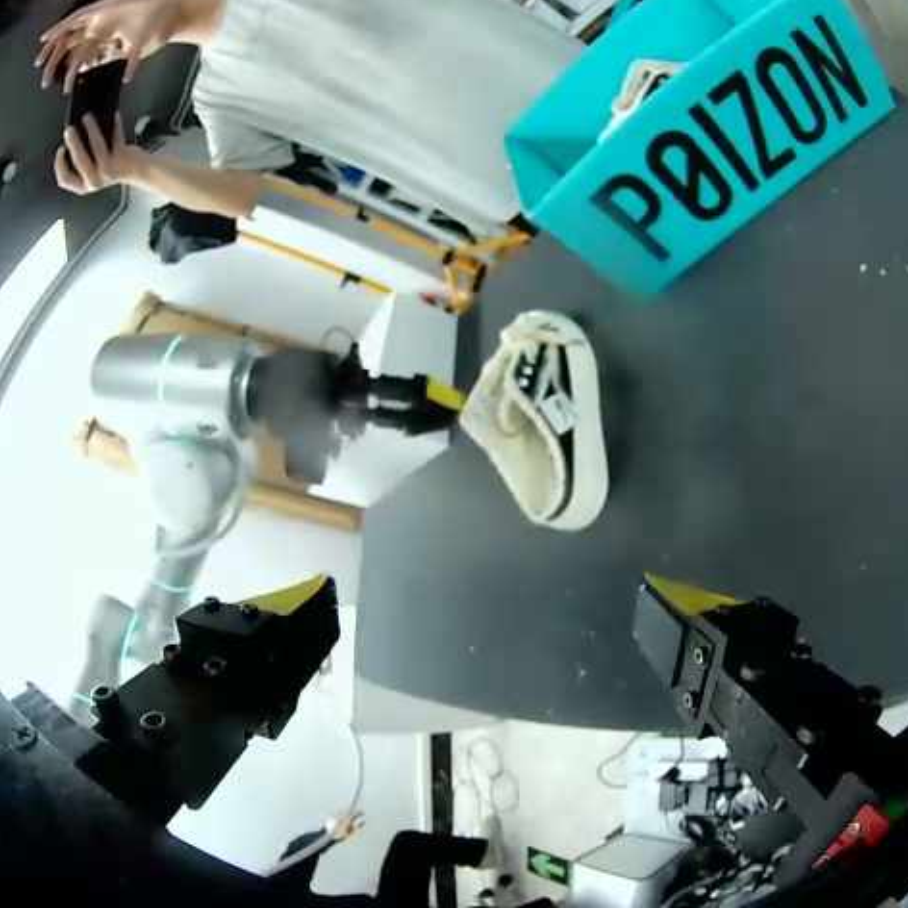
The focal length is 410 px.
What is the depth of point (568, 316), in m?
0.486
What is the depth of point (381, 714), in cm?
105.9
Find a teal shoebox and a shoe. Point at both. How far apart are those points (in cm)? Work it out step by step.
Teal shoebox: at (656, 206), depth ≈ 28.3 cm
Shoe: at (533, 403), depth ≈ 35.7 cm
Difference in the image plane ≈ 19.5 cm
Depth difference = 35.7 - 28.3 = 7.4 cm
Straight-line distance = √(difference in the image plane² + depth difference²) = √(19.5² + 7.4²) = 20.9 cm
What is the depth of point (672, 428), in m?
0.316
